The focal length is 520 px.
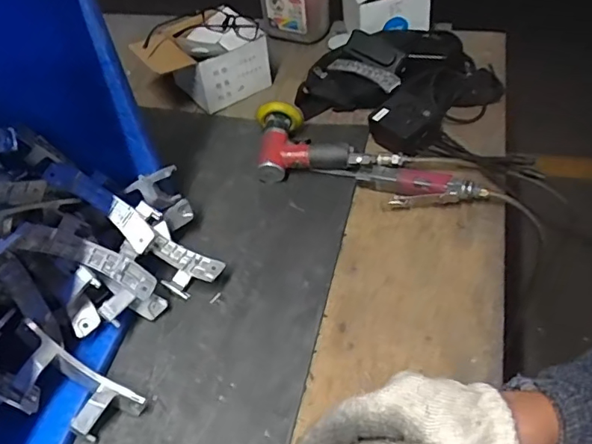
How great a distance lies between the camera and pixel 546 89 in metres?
1.203

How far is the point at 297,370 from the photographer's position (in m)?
0.559

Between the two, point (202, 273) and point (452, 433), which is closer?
point (452, 433)

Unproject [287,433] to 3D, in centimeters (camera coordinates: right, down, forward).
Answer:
(-0.9, 20.9, 51.3)

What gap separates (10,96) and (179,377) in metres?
0.374

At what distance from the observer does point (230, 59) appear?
0.840 metres

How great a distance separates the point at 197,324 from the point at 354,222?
23.8 centimetres

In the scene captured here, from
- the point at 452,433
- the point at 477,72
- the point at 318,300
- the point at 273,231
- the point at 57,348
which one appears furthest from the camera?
the point at 477,72

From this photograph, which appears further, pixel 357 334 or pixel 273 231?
pixel 273 231

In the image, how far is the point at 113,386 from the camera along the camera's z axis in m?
0.532

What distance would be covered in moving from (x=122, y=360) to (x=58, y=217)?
180 mm

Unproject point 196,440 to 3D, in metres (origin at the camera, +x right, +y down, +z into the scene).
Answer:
(-0.101, 0.222, 0.525)

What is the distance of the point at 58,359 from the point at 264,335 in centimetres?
21.8

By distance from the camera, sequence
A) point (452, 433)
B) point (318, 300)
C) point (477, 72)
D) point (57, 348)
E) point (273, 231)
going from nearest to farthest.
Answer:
point (452, 433), point (57, 348), point (318, 300), point (273, 231), point (477, 72)

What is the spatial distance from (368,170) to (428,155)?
0.088 meters

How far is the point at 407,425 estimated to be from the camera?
0.354 m

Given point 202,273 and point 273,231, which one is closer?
point 202,273

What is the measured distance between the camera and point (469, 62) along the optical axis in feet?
2.706

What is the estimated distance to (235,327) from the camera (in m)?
0.612

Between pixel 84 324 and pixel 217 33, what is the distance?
1.744 feet

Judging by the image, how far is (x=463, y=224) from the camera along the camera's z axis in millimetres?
656

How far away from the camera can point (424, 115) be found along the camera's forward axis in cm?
73.1

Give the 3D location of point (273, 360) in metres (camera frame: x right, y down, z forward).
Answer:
(-0.024, 0.153, 0.571)
